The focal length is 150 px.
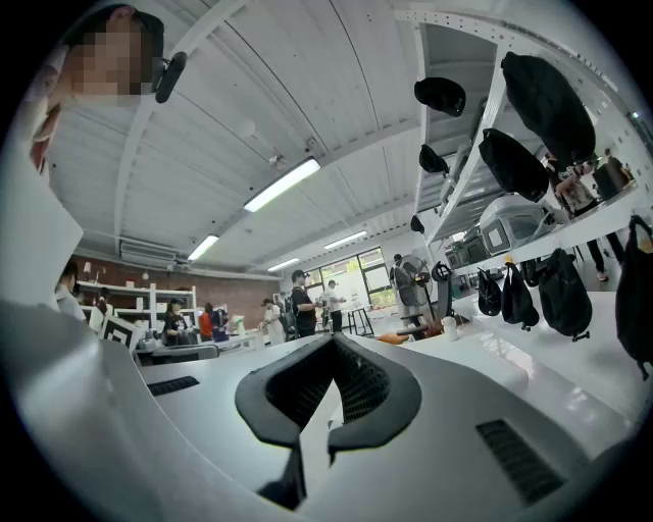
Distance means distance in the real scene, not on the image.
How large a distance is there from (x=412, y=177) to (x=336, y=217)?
1855 millimetres

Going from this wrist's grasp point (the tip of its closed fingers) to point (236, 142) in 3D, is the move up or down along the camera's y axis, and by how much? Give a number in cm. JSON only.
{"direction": "up", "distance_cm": 141.4}

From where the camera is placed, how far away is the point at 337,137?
1.634 metres

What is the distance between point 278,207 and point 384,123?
7.165 ft

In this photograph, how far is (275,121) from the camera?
4.206 ft

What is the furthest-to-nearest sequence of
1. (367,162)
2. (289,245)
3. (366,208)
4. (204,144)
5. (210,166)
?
1. (289,245)
2. (366,208)
3. (367,162)
4. (210,166)
5. (204,144)

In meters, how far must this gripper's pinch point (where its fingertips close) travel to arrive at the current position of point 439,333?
1.344

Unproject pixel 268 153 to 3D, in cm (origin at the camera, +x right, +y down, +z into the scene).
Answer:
(-77.4, -135.3, 164.7)

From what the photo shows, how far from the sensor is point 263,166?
181.9 centimetres

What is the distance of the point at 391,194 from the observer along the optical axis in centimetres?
305.3

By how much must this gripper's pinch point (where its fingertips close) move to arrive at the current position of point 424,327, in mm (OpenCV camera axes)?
(708, 447, 877)

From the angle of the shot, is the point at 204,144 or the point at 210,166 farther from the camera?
the point at 210,166

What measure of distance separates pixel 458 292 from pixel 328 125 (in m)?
4.624

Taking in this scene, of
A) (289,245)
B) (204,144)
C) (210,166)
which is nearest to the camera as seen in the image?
(204,144)

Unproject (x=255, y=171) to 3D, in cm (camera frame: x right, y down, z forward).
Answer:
(-103.6, -123.3, 185.3)

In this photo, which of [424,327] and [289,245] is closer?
[424,327]

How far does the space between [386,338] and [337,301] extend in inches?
72.69

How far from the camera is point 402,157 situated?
2091 mm

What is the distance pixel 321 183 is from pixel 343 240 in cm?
178.6

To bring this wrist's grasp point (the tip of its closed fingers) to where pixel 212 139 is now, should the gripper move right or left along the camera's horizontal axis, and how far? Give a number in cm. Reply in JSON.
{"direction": "left", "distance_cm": 130.2}

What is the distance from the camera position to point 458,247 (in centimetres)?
113.4

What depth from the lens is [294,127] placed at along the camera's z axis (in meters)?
1.409

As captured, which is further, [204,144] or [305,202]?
[305,202]

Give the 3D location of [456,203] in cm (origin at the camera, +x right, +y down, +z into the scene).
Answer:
(77.3, -34.9, 75.7)

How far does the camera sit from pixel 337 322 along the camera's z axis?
3.717m

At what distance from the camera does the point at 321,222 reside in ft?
11.869

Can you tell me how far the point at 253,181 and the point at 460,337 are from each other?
2808 millimetres
